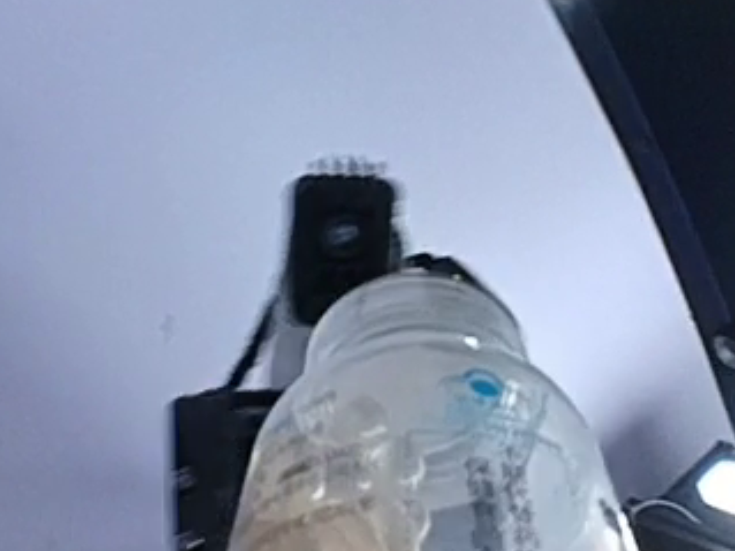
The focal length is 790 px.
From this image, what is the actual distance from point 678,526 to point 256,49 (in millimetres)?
697

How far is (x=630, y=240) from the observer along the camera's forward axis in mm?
910

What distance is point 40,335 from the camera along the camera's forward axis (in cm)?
71.2

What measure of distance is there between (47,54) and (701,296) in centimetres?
264.2

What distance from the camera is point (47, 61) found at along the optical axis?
705mm

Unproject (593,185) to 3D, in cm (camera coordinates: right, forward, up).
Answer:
(26.2, 89.0, 10.2)

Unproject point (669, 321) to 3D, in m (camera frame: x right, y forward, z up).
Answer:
(0.373, 0.933, -0.062)

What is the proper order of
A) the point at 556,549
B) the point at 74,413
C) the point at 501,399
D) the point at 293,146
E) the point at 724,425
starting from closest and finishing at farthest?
1. the point at 556,549
2. the point at 501,399
3. the point at 74,413
4. the point at 293,146
5. the point at 724,425

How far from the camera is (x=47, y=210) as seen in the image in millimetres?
710

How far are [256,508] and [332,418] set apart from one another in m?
0.014

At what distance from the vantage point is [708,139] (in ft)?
9.152

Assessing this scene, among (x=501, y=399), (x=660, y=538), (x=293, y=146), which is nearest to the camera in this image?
(x=501, y=399)

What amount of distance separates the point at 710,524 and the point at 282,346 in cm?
68.8

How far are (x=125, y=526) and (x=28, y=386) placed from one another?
16.7 centimetres

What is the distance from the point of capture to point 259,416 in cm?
26.8

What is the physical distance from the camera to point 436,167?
830mm

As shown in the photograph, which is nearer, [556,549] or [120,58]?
[556,549]

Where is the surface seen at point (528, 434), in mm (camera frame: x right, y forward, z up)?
(19, 91, -19)

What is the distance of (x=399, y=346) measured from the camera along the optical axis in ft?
0.370

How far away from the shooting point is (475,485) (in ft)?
0.262

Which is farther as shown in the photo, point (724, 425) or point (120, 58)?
point (724, 425)

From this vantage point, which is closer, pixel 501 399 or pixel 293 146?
pixel 501 399
